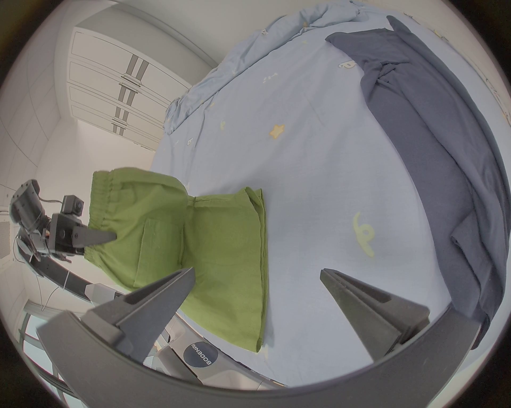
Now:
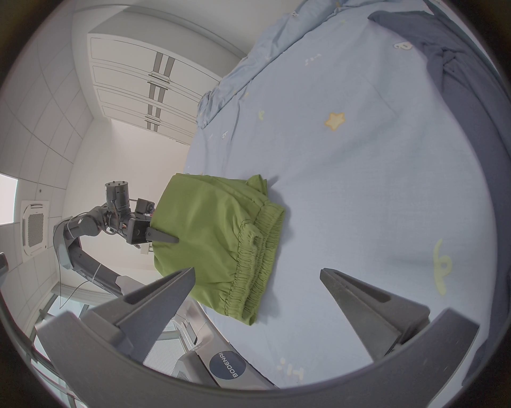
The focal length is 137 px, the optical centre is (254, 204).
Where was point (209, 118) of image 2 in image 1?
[176, 124]
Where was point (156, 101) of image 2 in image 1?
[125, 103]
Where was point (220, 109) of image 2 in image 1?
[187, 116]
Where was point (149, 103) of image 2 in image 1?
[117, 105]
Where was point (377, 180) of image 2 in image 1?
[303, 174]
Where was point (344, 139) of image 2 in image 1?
[282, 145]
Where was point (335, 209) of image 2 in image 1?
[273, 199]
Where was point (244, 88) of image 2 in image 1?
[211, 98]
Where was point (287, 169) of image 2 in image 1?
[239, 170]
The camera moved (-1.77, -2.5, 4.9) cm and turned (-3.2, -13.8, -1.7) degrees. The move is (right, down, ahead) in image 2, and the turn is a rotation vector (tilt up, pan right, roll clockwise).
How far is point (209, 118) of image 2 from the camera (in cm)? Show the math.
Match in image 1: (176, 124)
Lens distortion: too large to triangulate
Estimated depth: about 78.4 cm
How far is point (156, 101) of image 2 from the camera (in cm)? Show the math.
Match in image 1: (125, 103)
Lens distortion: too large to triangulate
Estimated depth: about 115.8 cm
